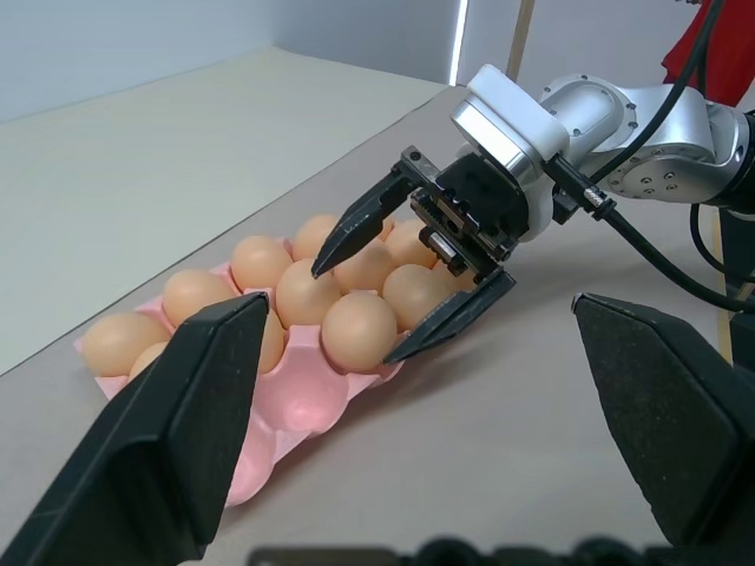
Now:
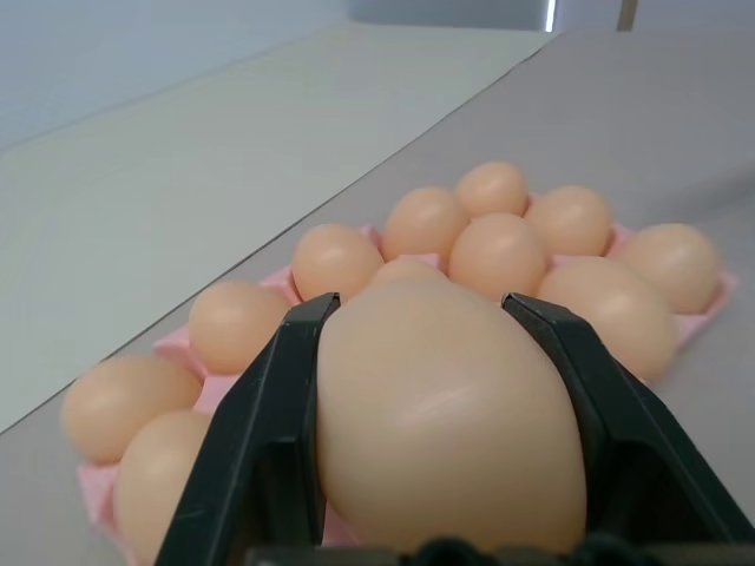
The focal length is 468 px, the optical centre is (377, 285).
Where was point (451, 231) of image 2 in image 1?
hidden
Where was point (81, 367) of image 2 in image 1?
[66, 328]
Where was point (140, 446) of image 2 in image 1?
[144, 361]
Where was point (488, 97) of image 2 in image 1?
[384, 138]
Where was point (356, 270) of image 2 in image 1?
[274, 267]
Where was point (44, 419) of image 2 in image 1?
[43, 362]
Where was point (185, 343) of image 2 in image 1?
[158, 309]
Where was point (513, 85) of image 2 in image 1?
[404, 130]
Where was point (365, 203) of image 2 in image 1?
[281, 219]
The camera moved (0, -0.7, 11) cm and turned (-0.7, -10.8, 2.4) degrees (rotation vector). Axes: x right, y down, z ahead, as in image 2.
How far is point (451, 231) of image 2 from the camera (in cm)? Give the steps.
Match in image 1: hidden, so can't triangulate
Estimated depth ≈ 20.4 cm
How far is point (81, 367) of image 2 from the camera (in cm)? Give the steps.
Match in image 1: (66, 328)
Lens distortion: small
Corrected for the turn = (66, 328) rotated by (0.7, 10.8, -2.4) degrees = (182, 328)
Shift in x = 182 - 81 = 101 px
Pixels from centre = 182 - 377 = -195 px
Depth = (focal length * move right - pixels from centre * move ahead) / shift = (468 * 0 - (-195) * 11) / 101 = (0 - (-2145)) / 101 = 2145 / 101 = 21.2 cm
